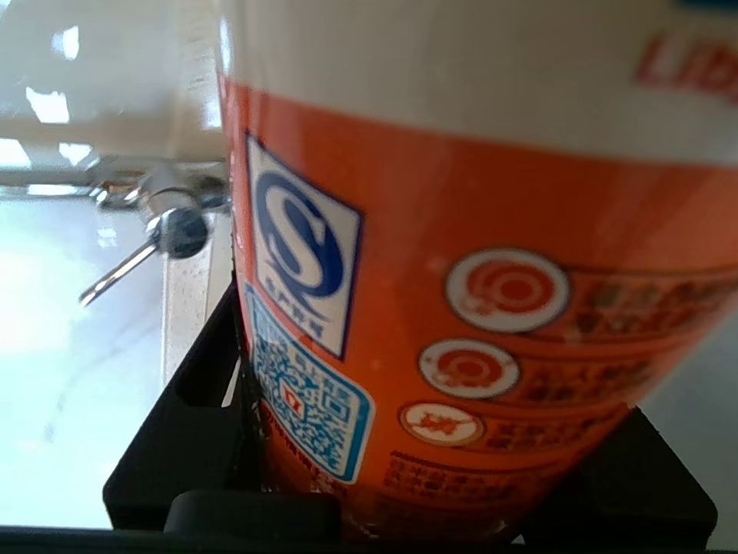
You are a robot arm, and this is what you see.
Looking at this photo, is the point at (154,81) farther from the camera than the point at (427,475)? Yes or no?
yes
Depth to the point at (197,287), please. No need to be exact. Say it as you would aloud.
fifty-four centimetres
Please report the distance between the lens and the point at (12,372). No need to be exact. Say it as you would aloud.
fifty centimetres
